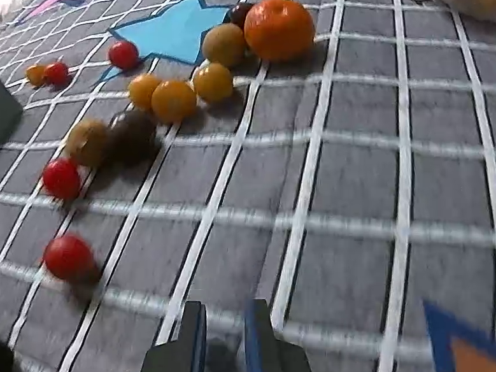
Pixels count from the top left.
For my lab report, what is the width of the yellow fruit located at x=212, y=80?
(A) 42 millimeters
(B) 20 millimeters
(B) 20 millimeters
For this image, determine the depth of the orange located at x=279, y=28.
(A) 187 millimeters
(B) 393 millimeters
(A) 187 millimeters
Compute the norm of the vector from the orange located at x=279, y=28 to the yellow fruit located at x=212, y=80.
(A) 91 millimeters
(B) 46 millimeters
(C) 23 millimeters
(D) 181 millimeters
(B) 46 millimeters
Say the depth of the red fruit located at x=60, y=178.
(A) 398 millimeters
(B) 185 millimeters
(B) 185 millimeters
